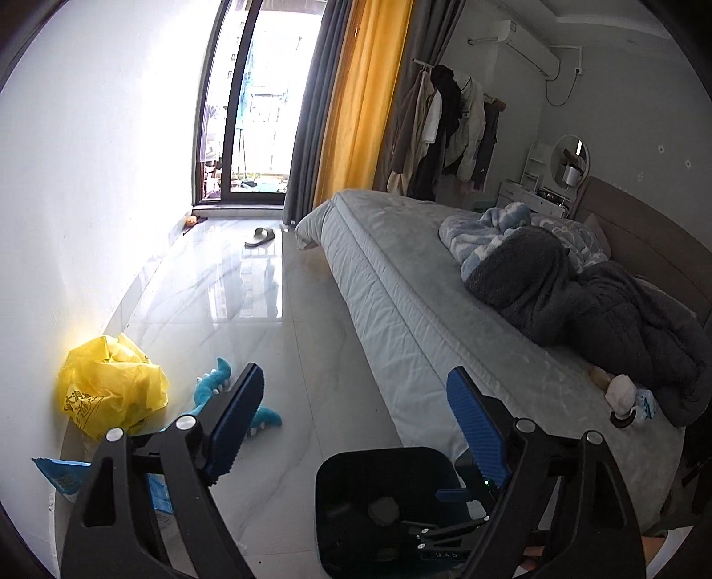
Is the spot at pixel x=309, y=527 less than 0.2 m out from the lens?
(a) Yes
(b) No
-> (b)
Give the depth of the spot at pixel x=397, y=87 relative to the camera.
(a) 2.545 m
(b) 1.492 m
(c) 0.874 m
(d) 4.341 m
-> (b)
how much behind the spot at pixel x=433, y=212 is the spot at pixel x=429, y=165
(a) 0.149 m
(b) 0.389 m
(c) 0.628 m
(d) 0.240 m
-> (c)
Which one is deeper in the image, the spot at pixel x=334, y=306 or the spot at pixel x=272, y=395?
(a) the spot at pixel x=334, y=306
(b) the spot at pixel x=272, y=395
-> (a)
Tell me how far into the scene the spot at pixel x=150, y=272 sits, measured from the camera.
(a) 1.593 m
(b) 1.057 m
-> (b)
